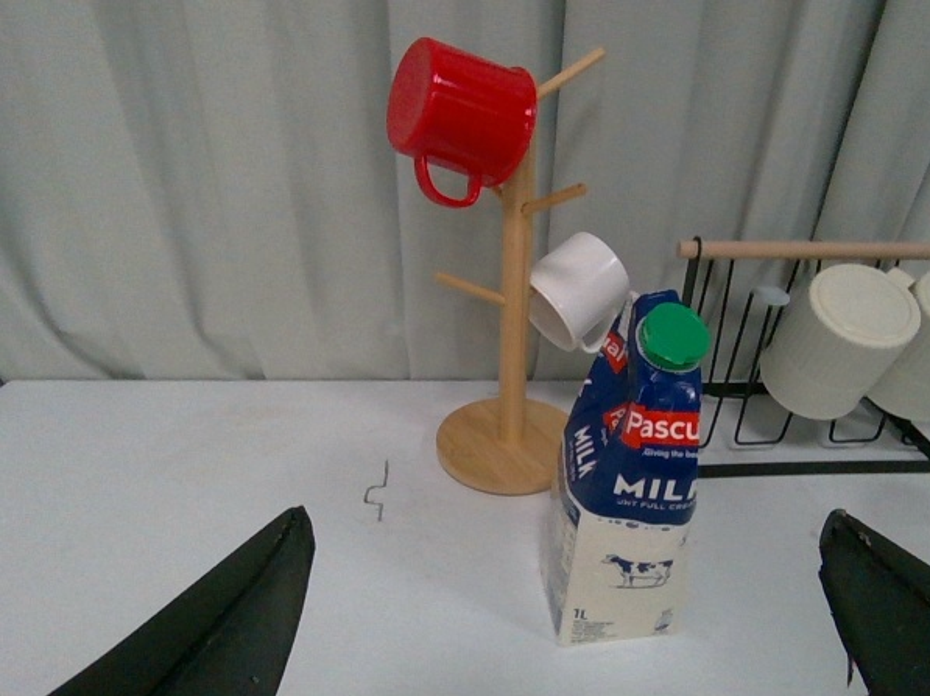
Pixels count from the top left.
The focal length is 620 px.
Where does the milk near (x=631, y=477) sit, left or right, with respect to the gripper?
right
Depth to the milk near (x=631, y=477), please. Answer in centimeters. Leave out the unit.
29.2
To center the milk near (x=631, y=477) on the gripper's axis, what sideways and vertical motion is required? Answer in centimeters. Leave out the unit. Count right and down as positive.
(5.4, 11.5)
